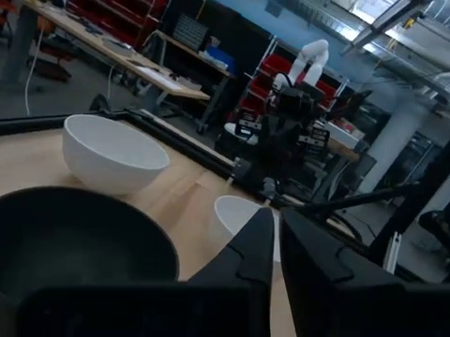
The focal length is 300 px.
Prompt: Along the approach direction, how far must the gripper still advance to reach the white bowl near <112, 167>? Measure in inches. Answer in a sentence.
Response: For the fingertips to be even with the white bowl near <112, 167>, the arm must advance 10.2 inches.

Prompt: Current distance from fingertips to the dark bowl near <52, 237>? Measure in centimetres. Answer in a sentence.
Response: From the end effector fingertips to the dark bowl near <52, 237> it is 24.6 centimetres.

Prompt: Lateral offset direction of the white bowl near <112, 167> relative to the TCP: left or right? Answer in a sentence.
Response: With respect to the fingers, the white bowl near <112, 167> is located on the left.

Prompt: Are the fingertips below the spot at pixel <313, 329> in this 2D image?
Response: No.

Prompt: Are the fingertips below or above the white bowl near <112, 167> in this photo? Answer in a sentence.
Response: The fingertips appear below the white bowl near <112, 167> in the photo.

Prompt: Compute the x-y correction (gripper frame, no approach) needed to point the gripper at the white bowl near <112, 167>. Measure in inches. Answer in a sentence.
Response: To line the gripper up with the white bowl near <112, 167> in its own frame, it should move 7.1 inches to the left and 2.7 inches down.

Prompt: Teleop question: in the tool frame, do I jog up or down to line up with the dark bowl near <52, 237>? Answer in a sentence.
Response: To aim directly at the dark bowl near <52, 237>, the end effector must shift, in its own frame, down.

